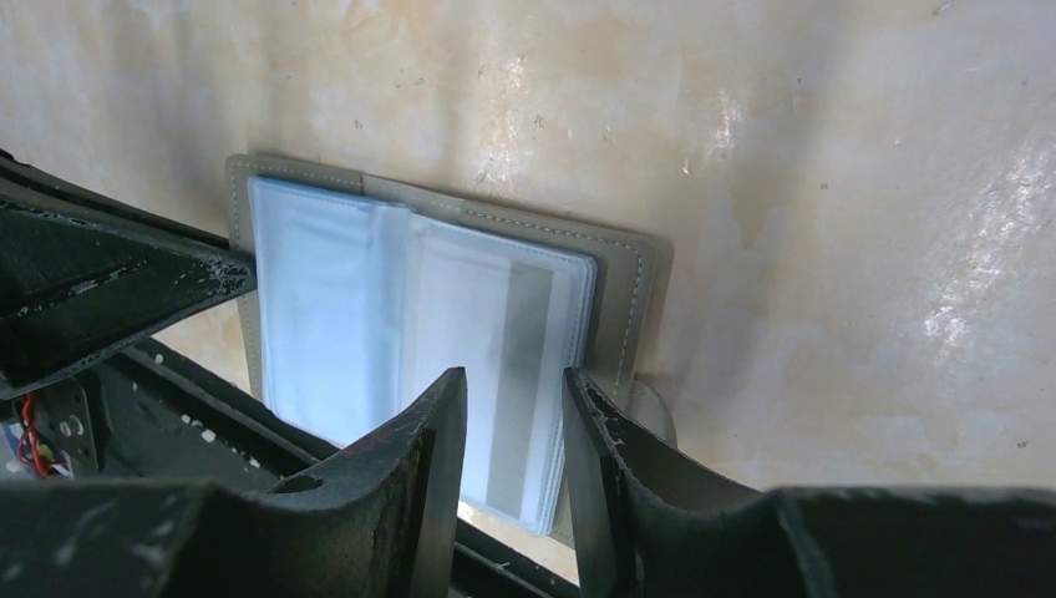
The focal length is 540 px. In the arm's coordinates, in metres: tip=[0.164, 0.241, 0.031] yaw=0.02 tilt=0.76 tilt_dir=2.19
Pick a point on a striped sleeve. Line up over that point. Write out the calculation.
Striped sleeve: at (526, 330)
Going straight down, the gripper lands at: (533, 363)
Gap right in the picture ≈ -0.003 m
Gap up in the picture ≈ 0.010 m
Picture right, in the arm's axes = (cos(yaw), sin(yaw)) = (cos(0.02), sin(0.02)) = (1.000, 0.020)
Picture up, in the arm's axes = (-sin(yaw), cos(yaw)) = (-0.020, 1.000)
Move = gap right * picture right + gap up * picture up = -0.003 * (1.000, 0.020) + 0.010 * (-0.020, 1.000) = (-0.003, 0.010) m
Goal = tip + move = (0.164, 0.241) + (-0.003, 0.010) = (0.161, 0.251) m
Distance to move = sqrt((-0.003)^2 + 0.010^2) = 0.010 m
Lined up before moving (within 0.02 m)? 0.010 < 0.02, so yes
